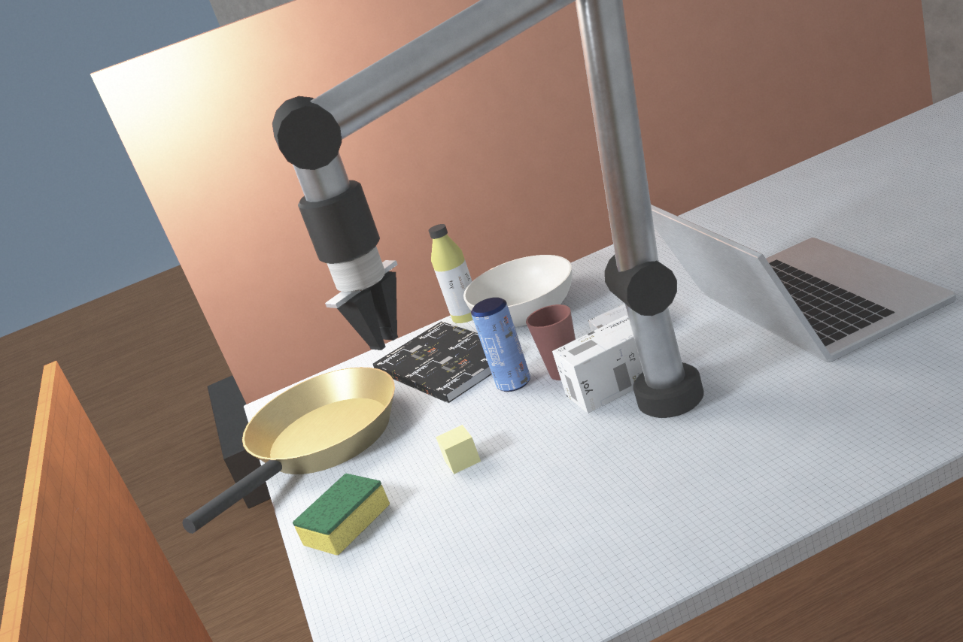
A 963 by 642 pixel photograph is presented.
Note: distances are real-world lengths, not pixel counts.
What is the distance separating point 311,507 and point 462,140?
919 mm

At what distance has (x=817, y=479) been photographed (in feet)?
3.609

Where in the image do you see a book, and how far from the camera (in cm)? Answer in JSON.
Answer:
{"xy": [438, 361], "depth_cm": 159.3}

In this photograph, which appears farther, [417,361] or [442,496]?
[417,361]

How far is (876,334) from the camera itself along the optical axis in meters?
1.300

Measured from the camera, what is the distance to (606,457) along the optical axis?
1.255m

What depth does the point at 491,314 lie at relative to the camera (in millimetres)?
1413

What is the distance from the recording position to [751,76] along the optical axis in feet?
6.988

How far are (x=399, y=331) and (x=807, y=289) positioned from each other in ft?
2.886

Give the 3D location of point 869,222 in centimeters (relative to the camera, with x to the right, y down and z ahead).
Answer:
(61.9, -15.8, 160.7)

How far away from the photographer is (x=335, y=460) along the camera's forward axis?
1.425 meters

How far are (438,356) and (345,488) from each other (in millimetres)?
365

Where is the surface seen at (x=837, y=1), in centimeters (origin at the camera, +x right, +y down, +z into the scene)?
(75.7, -68.0, 214.0)

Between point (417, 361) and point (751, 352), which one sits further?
point (417, 361)

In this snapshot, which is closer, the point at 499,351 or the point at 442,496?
the point at 442,496

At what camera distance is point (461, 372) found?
1.539 meters

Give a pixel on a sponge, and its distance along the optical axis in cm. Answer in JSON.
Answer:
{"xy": [341, 513], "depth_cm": 125.0}

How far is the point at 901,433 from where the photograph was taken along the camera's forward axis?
1126 mm

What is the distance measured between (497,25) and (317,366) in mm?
1090
